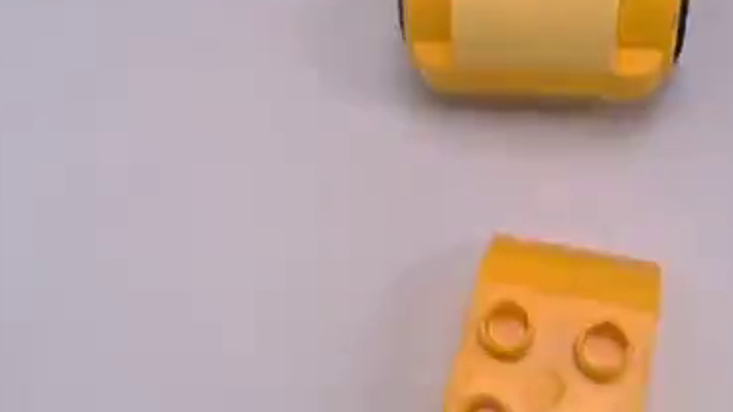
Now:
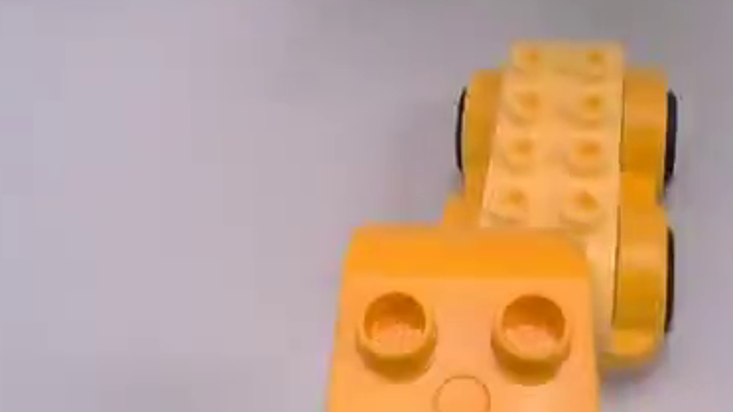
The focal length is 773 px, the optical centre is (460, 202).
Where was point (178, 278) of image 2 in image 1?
[121, 31]
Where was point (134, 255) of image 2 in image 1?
[70, 8]
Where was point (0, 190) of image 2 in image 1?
out of view
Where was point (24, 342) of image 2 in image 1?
out of view
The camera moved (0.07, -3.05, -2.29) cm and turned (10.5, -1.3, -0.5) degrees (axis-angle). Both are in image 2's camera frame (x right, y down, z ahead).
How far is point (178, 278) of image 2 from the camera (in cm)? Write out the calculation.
Match in image 1: (121, 31)
Lens distortion: small
With the camera's turn undone = (121, 31) rotated by (-10.5, 1.3, 0.5) degrees = (150, 174)
Parallax in y = 174 − 278 = -104 px
Pixels from centre = 174 − 202 = -28 px
Depth = (focal length × move down − pixels from centre × move ahead) ÷ parallax = (773 × (-3.05) − (-28) × (-2.29)) ÷ (-104) = (-2357.65 − 64.12) ÷ (-104) = -2421.77 ÷ (-104) = 23.3 cm
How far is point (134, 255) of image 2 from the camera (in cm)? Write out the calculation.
Match in image 1: (70, 8)
Lens distortion: small
With the camera's turn undone = (70, 8) rotated by (-10.5, 1.3, 0.5) degrees = (103, 152)
Parallax in y = 152 − 255 = -103 px
Pixels from centre = 152 − 202 = -50 px
Depth = (focal length × move down − pixels from centre × move ahead) ÷ parallax = (773 × (-3.05) − (-50) × (-2.29)) ÷ (-103) = (-2357.65 − 114.5) ÷ (-103) = -2472.15 ÷ (-103) = 24.0 cm
